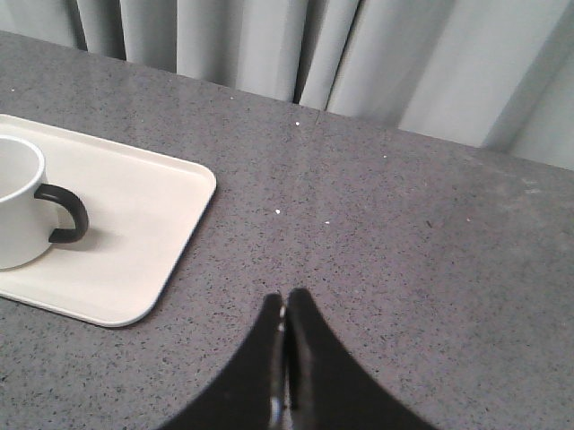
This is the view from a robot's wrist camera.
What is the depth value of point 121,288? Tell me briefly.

About 401 millimetres from the camera.

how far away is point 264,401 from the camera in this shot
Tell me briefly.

67 millimetres.

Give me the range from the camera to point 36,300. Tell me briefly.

379 millimetres.

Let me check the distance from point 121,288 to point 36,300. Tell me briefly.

The distance is about 68 millimetres.

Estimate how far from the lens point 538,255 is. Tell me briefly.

Its depth is about 511 millimetres.

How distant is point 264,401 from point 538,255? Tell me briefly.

Looks like 533 millimetres.

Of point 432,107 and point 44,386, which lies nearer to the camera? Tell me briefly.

It looks like point 44,386 is nearer.

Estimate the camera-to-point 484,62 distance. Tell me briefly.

Maybe 585 millimetres.

